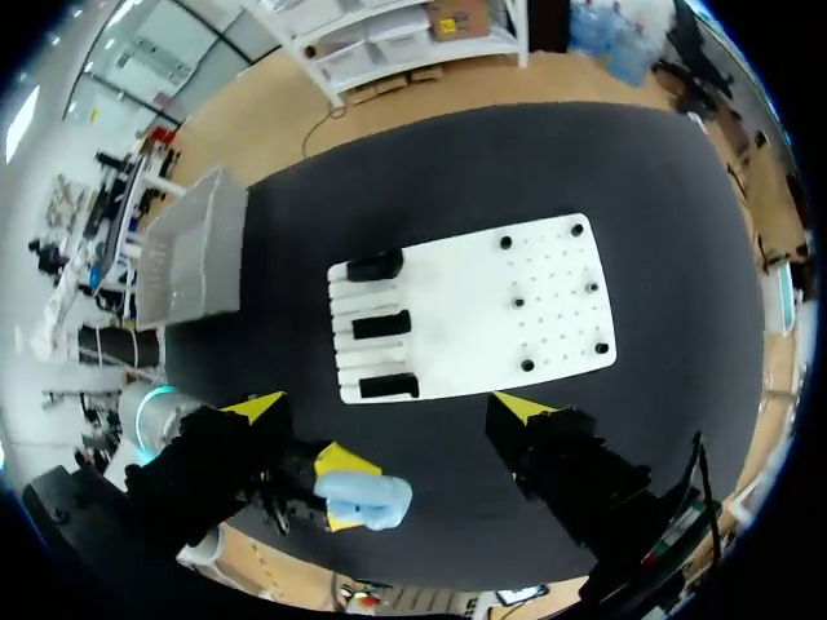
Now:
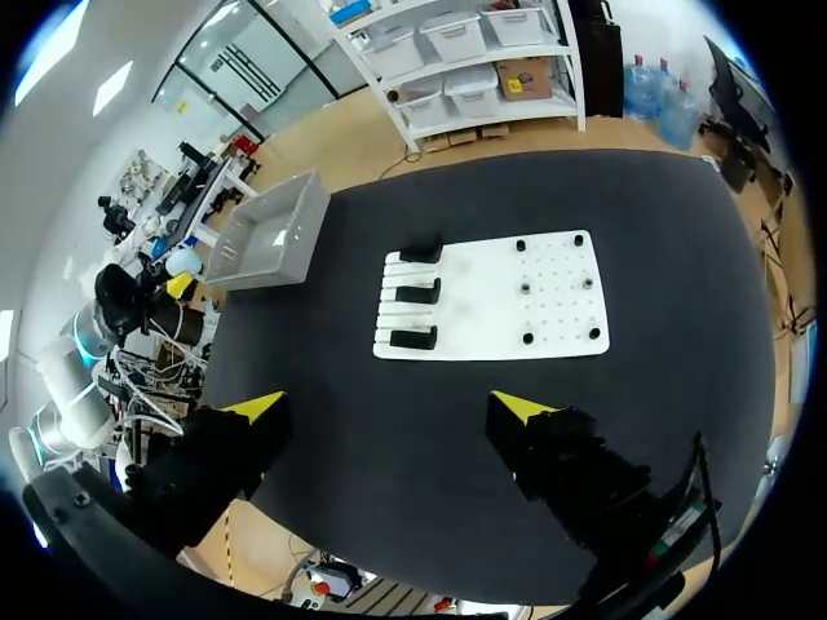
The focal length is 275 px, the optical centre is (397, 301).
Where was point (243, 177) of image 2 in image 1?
[163, 172]
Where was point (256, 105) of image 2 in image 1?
[168, 90]
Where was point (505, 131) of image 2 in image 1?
[439, 72]
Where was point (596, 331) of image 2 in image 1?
[604, 346]
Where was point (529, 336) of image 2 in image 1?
[528, 363]
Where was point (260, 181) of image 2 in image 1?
[181, 171]
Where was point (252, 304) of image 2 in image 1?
[190, 342]
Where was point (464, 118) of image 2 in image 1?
[391, 64]
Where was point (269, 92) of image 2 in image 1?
[180, 74]
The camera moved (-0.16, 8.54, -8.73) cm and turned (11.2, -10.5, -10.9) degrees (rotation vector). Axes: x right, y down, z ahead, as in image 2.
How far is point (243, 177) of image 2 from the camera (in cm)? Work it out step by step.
Same point in image 1: (163, 172)
Lens distortion: too large to triangulate
Depth ≈ 301.1 cm
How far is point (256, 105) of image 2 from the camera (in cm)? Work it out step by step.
Same point in image 1: (168, 90)
Lens distortion: too large to triangulate
Depth ≈ 293.9 cm
